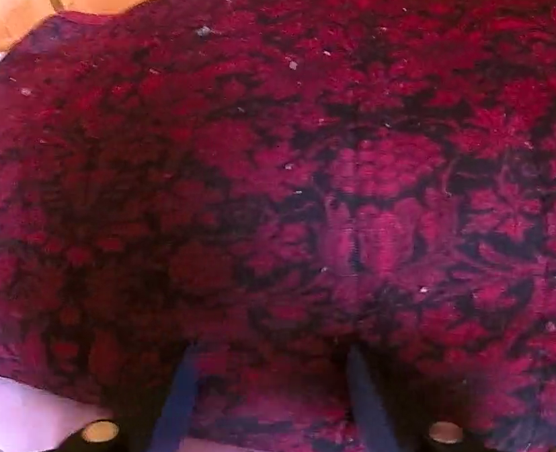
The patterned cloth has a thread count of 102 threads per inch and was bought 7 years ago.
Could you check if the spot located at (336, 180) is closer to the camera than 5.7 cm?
no
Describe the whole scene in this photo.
A dark red and black patterned fabric, with leafy and fruit-like designs and scattered pale specks, fills most of the view. Two dark, blurry gripper fingers reach in from the bottom edge. Small areas of an orange-brown surface and a pale surface show at the left corners.
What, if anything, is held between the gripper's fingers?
Nothing is clearly held.
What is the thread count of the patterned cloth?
102 threads per inch
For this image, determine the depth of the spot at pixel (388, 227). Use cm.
11.7 cm
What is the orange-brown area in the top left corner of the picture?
It is a small part of an orange-brown surface showing beyond the edge of the cloth.
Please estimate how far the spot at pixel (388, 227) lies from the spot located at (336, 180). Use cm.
2.2 cm
